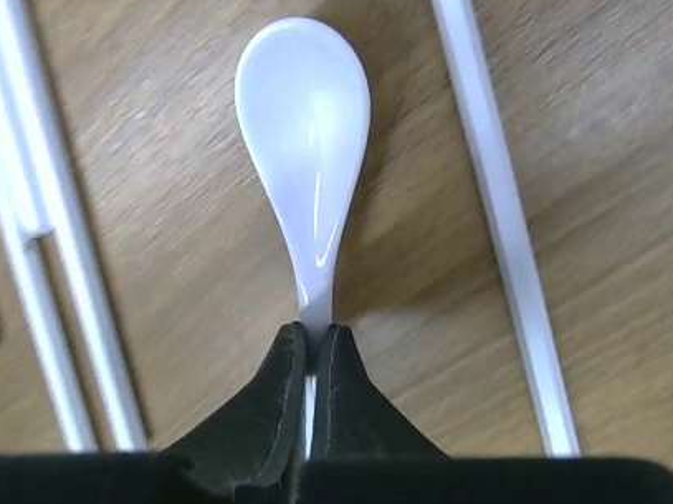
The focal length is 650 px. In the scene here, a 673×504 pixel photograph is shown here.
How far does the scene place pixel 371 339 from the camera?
16.0 centimetres

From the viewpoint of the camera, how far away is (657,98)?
125 millimetres

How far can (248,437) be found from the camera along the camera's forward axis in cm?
8.4

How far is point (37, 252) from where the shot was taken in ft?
0.550

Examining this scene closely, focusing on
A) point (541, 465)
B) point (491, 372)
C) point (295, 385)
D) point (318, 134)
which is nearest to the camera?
point (541, 465)

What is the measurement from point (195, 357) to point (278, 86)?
3.10 inches

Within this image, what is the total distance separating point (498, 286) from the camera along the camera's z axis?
14.9 centimetres

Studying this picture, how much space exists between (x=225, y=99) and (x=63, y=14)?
3.9 cm

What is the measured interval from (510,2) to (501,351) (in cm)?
7.9

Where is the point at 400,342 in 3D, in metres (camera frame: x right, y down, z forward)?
(0.016, 0.022, 0.159)

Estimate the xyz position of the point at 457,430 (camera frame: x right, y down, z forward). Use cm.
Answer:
(3.1, 4.6, 16.8)

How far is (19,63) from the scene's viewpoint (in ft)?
0.473

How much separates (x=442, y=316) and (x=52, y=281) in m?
0.101

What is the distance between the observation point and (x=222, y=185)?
5.90 inches

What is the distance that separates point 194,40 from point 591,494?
0.126 meters

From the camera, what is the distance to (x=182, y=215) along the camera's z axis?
0.509 ft

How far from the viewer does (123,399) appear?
180mm

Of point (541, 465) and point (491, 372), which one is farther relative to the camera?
point (491, 372)

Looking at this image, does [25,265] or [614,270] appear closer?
[614,270]

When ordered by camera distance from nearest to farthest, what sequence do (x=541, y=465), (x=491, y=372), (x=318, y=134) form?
(x=541, y=465), (x=318, y=134), (x=491, y=372)

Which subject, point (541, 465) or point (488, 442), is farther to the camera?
point (488, 442)

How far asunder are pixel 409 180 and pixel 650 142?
0.162 ft

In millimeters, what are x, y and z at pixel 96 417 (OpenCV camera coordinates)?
(-70, 48, 188)
